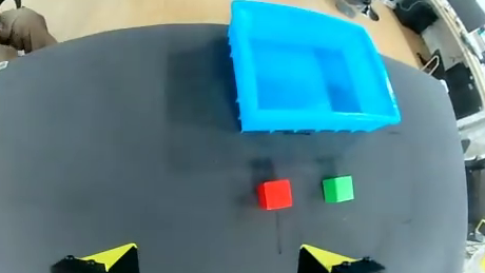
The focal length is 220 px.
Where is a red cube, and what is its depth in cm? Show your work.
Position in the image: (274, 195)
Edge pixels: (272, 181), (277, 210)
Size in pixels = sqrt((277 - 272)**2 + (210 - 181)**2) = 29 px
Real size ~ 3.2 cm
Distance from the camera = focal length * real size / size in pixels = 220 * 3.2 / 29 = 24.3 cm
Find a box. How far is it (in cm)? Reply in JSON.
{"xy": [309, 67], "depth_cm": 29.1}
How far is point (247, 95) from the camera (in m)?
0.200
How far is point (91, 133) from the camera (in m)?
0.245
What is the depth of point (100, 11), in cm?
105.2
